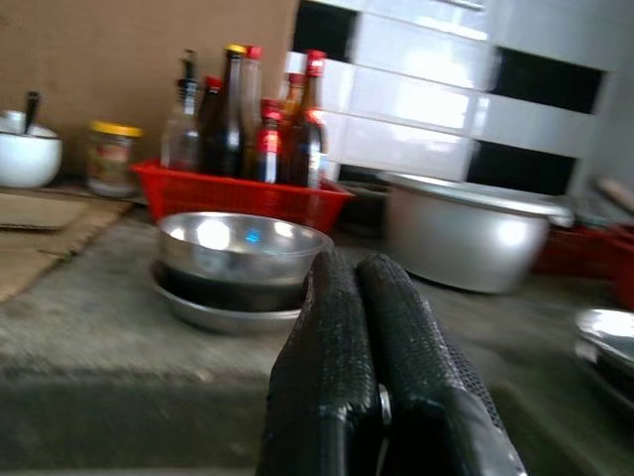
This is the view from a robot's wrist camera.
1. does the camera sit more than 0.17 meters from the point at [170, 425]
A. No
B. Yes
B. Yes
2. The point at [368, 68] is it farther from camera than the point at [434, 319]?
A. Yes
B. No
A. Yes
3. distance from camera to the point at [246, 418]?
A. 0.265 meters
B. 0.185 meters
A. 0.265 meters
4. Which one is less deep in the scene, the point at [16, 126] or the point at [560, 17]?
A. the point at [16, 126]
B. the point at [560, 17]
A. the point at [16, 126]
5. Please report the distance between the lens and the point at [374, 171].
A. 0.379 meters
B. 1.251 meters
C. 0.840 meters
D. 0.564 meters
C. 0.840 meters
